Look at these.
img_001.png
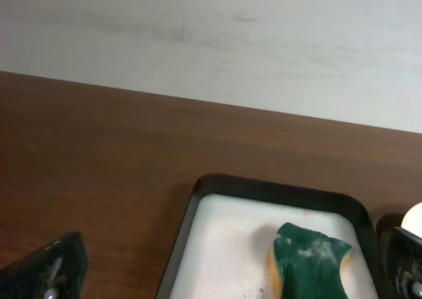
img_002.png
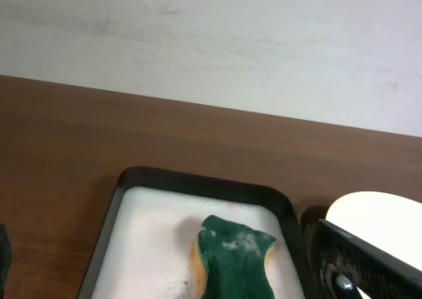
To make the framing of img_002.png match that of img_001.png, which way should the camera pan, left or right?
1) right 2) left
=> 2) left
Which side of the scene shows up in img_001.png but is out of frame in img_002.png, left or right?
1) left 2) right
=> 1) left
